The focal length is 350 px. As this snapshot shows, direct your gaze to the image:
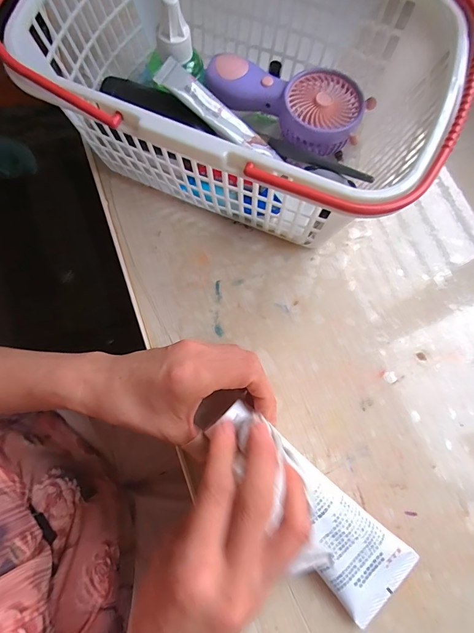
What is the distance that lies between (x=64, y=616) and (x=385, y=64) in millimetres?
542

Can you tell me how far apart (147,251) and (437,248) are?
261 mm

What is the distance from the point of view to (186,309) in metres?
0.295

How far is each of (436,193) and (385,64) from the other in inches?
4.71

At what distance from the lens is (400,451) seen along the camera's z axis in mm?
270

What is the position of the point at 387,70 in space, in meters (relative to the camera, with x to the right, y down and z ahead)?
(0.121, -0.198, 0.279)

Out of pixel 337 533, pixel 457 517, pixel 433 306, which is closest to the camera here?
pixel 337 533

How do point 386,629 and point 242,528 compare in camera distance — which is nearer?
point 242,528

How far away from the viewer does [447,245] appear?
315mm

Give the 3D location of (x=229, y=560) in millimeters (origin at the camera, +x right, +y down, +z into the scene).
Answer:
(-4, 122, 174)

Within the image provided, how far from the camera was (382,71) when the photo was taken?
28.2 centimetres

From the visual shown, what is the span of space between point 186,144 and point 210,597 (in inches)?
9.26

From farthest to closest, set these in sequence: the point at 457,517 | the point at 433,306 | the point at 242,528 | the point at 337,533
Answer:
the point at 433,306, the point at 457,517, the point at 337,533, the point at 242,528

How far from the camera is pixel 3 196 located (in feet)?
2.400

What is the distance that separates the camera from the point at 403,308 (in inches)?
11.79

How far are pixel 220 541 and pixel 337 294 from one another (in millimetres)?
205

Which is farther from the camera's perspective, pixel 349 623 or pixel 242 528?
pixel 349 623

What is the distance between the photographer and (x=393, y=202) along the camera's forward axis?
7.66 inches

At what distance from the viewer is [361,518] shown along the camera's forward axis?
0.238m

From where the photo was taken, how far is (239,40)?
0.305 meters

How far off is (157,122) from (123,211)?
12.9 centimetres

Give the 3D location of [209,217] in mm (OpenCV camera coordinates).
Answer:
(-25, -91, 317)

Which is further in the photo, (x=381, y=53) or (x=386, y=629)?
(x=381, y=53)
